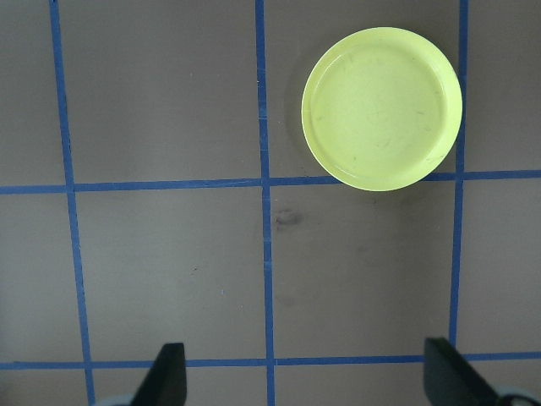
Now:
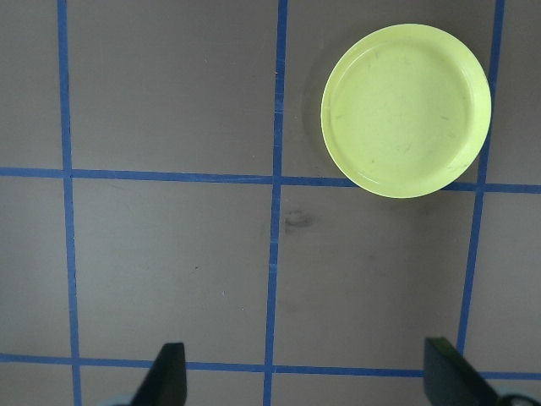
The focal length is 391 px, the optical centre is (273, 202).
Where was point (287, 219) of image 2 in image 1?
[278, 218]
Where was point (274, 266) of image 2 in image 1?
[268, 263]
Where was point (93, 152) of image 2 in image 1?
[92, 167]
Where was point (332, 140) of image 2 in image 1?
[314, 141]
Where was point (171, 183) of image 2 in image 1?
[166, 191]
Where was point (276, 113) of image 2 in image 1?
[261, 119]
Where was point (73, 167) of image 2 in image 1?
[75, 181]
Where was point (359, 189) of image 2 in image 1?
[344, 185]
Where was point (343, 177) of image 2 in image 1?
[328, 175]
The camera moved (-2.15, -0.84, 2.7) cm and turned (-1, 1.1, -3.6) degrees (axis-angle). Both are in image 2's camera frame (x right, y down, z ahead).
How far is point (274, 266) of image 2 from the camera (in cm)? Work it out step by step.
Match in image 1: (268, 263)
Lens distortion: small
Without the rotation = (268, 263) rotated by (1, -1.1, 3.6) degrees = (257, 255)
Shift in x = 257 - 274 = -17 px
Pixels from centre = 257 - 273 = -16 px
Depth = (focal length × move right - pixels from centre × move ahead) / shift = (391 × (-2.15) - (-16) × 2.7) / (-17) = (-840.65 - (-43.2)) / (-17) = -797.45 / (-17) = 46.9 cm
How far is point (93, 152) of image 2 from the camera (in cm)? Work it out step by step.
Match in image 1: (92, 167)
Lens distortion: small
Without the rotation = (92, 167) rotated by (1, -1.1, 3.6) degrees = (85, 148)
Shift in x = 85 - 93 = -8 px, too small to triangulate
Estimated depth ≈ 45.3 cm
